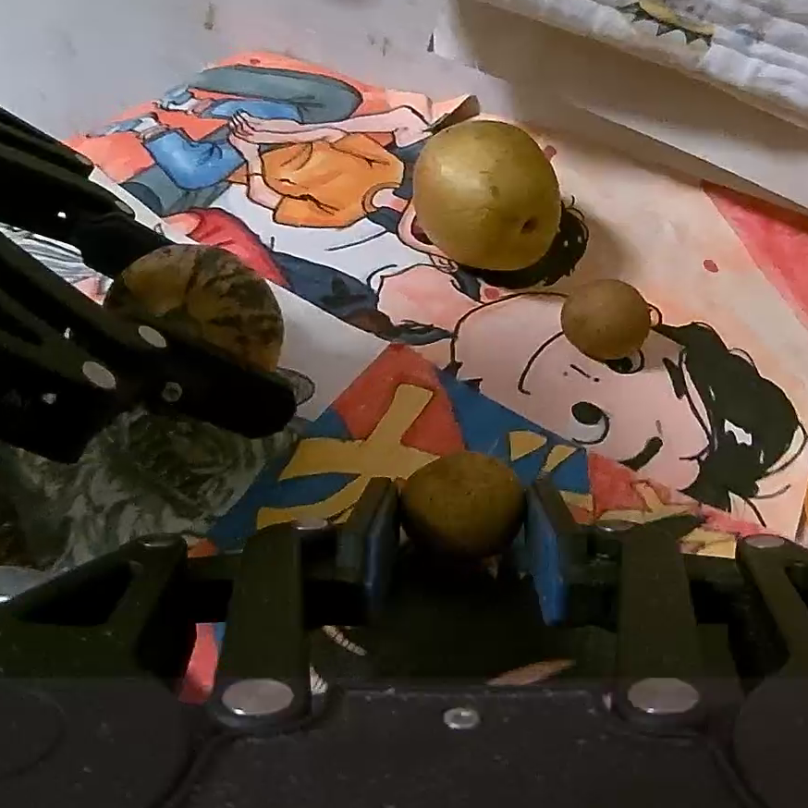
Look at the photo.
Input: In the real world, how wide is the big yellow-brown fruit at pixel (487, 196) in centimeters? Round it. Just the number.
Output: 5
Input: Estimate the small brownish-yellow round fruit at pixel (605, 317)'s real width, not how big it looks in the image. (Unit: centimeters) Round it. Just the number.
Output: 3
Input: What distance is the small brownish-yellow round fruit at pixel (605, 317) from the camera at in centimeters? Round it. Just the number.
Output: 22
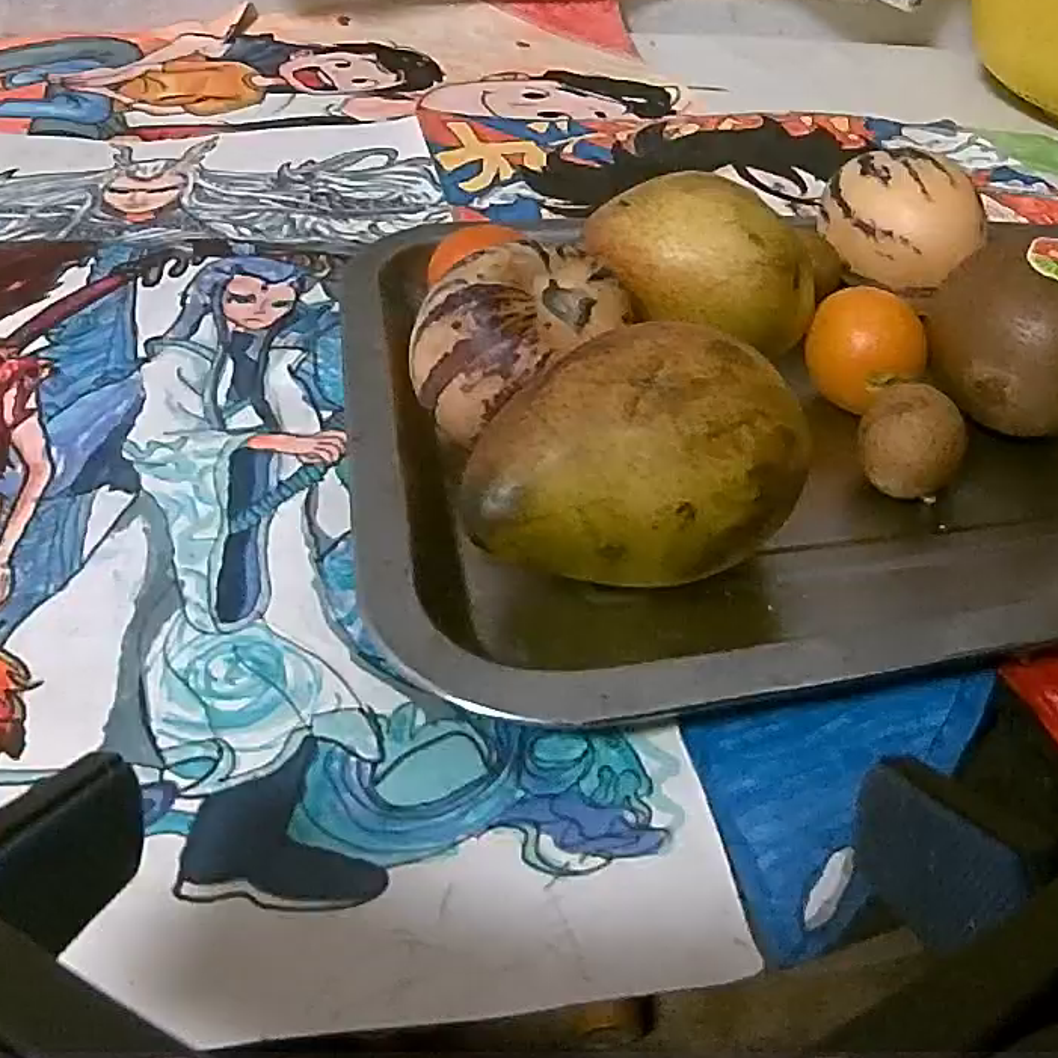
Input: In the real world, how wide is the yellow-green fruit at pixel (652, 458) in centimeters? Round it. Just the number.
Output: 6
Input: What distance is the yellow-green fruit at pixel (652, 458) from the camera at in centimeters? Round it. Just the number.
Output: 20
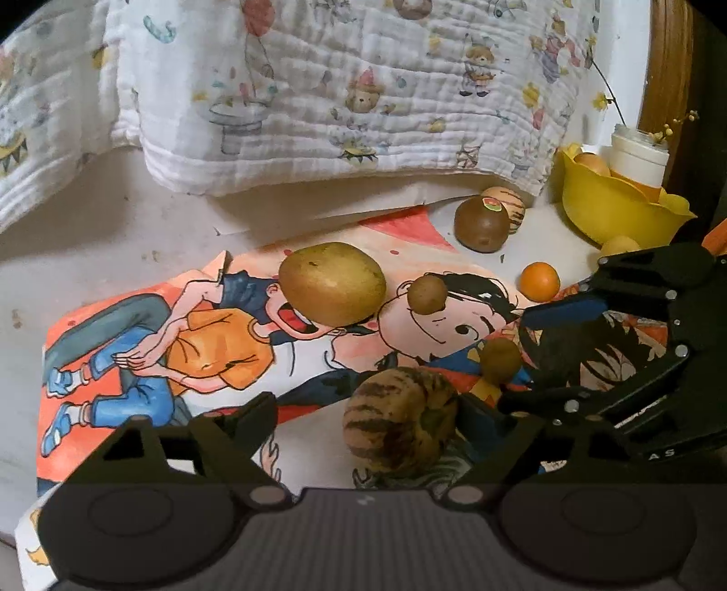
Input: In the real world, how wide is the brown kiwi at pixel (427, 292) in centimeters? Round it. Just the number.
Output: 3
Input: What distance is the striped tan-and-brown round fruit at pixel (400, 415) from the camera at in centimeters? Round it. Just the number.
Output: 13
